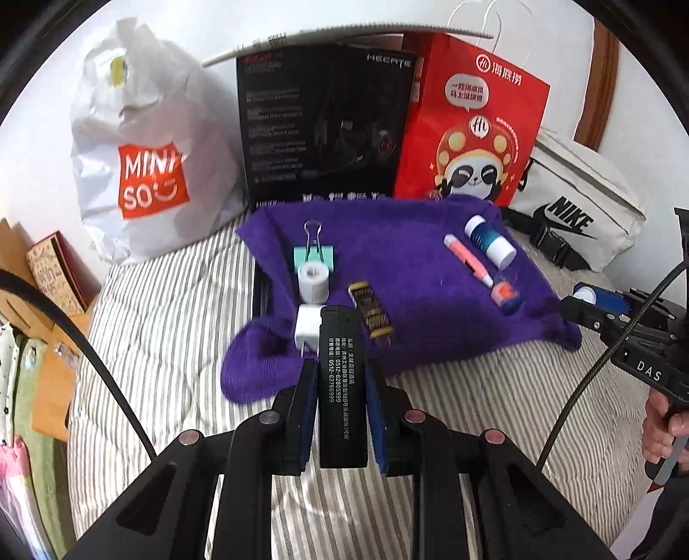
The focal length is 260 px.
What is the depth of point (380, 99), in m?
0.250
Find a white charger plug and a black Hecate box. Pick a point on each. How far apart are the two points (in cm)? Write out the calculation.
White charger plug: at (308, 330), depth: about 20.6 cm
Black Hecate box: at (323, 129), depth: about 27.3 cm
Difference across the image: about 23.0 cm
Depth difference = 27.3 - 20.6 = 6.7 cm
Straight-line distance = sqrt(difference across the image^2 + depth difference^2) = sqrt(23.0^2 + 6.7^2) = 24.0 cm
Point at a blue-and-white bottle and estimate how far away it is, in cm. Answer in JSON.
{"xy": [491, 241], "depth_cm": 29.5}
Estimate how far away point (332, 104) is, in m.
0.249
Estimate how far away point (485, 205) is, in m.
0.333
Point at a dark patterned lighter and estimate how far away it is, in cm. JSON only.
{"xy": [370, 310], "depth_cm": 24.0}
